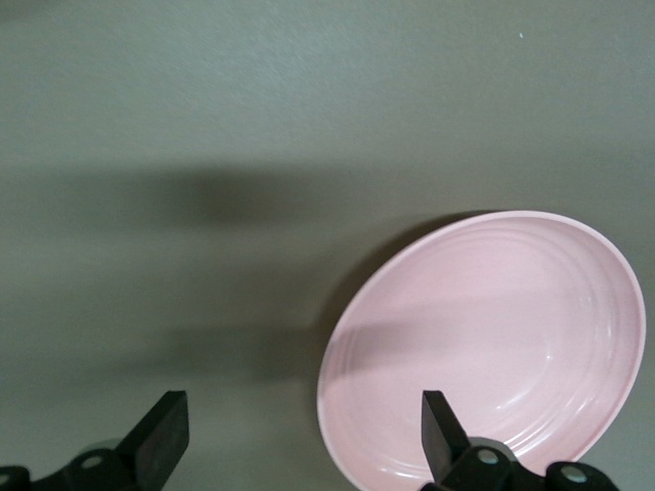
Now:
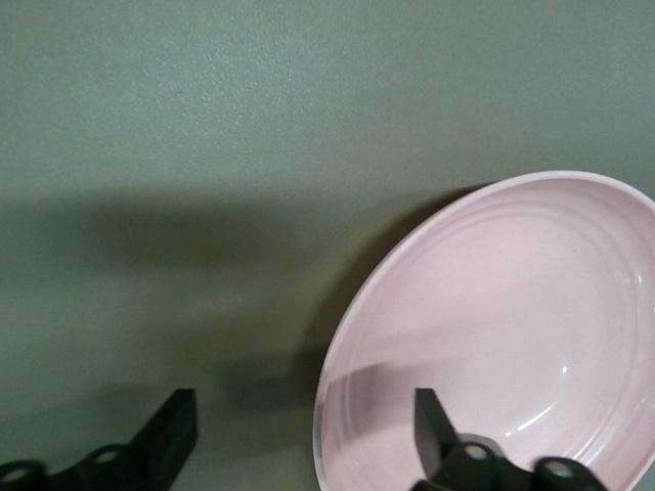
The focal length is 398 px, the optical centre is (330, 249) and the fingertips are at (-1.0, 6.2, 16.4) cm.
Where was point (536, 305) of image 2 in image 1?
[514, 311]
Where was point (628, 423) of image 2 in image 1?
[577, 415]
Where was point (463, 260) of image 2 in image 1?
[453, 268]
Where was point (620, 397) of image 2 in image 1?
[575, 392]
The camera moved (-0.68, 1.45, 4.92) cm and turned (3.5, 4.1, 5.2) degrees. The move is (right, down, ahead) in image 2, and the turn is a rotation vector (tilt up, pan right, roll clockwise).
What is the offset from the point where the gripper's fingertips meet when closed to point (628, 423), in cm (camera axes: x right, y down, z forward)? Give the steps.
Same point in image 1: (577, 415)
Lens distortion: small
Corrected for the turn = (577, 415) rotated by (-3.5, -4.1, -5.2) degrees = (559, 415)
Shift in x = 559 − 628 = -69 px
Pixels from centre = 559 − 330 = 229 px
Depth = (focal length × move right − pixels from centre × move ahead) ÷ shift = (398 × (-0.68) − 229 × 4.92) ÷ (-69) = (-270.64 − 1126.68) ÷ (-69) = -1397.32 ÷ (-69) = 20.3 cm
Right of the camera ≈ 15.4 cm
Down from the camera ≈ 9.0 cm
From the fingertips = (right, down, depth) − fingertips = (15.4, 9.0, 20.3) − (-1.0, 6.2, 16.4) = (16.4, 2.8, 3.9) cm
If I closed now, would that point be between the fingertips? no
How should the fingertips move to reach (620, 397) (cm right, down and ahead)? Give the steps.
Same point in image 1: (575, 392)
Lens distortion: small
Corrected for the turn = (575, 392) rotated by (-3.5, -4.1, -5.2) degrees = (555, 392)
Shift in x = 555 − 620 = -65 px
Pixels from centre = 555 − 330 = 225 px
Depth = (focal length × move right − pixels from centre × move ahead) ÷ shift = (398 × (-0.68) − 225 × 4.92) ÷ (-65) = (-270.64 − 1107) ÷ (-65) = -1377.64 ÷ (-65) = 21.2 cm
Right of the camera ≈ 15.6 cm
Down from the camera ≈ 8.0 cm
From the fingertips = (right, down, depth) − fingertips = (15.6, 8.0, 21.2) − (-1.0, 6.2, 16.4) = (16.6, 1.8, 4.8) cm
If I closed now, would that point be between the fingertips? no
